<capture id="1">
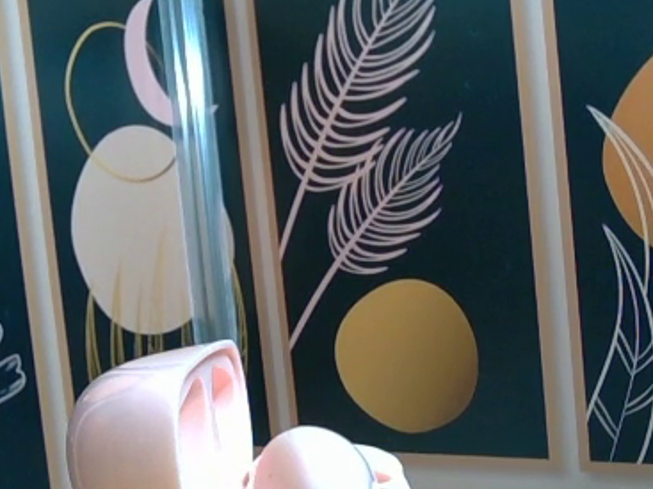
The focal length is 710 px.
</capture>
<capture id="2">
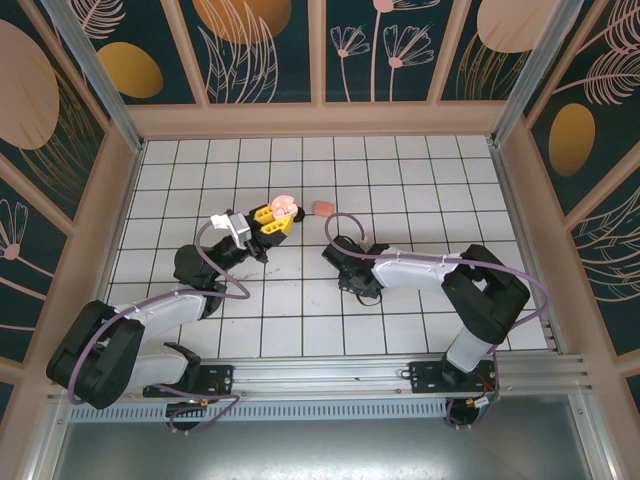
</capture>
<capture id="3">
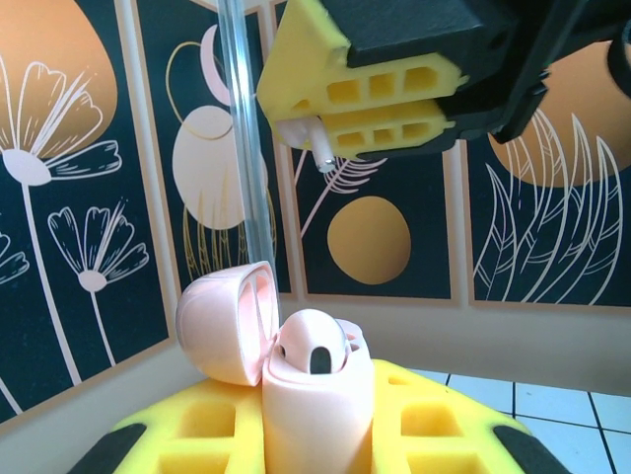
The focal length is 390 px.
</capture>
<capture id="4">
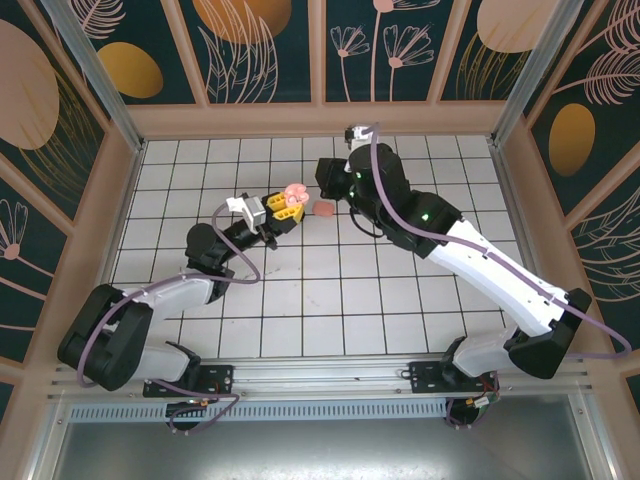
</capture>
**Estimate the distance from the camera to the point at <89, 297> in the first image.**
Depth: 75.6 cm.

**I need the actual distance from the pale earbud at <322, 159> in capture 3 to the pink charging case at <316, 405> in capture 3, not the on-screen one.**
About 8.3 cm.

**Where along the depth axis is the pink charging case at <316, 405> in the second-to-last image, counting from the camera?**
The camera is 6.1 cm from the pink charging case at <316, 405> in the second-to-last image.

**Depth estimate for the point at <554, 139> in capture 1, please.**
Its depth is about 73.1 cm.

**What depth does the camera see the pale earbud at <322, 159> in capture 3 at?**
That's 12.5 cm.

